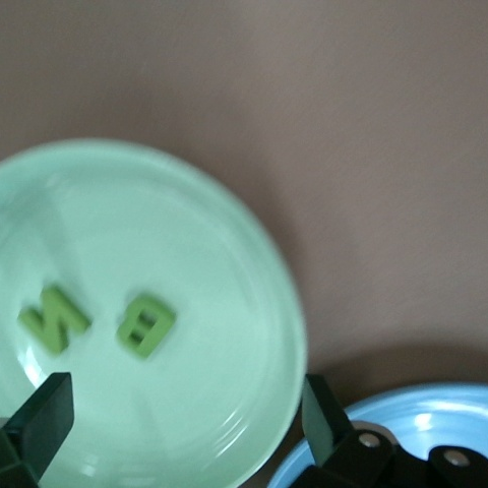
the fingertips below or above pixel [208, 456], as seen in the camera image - above
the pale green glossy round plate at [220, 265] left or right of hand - right
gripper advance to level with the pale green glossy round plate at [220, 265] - 4 centimeters
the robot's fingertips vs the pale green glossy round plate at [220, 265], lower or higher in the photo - lower
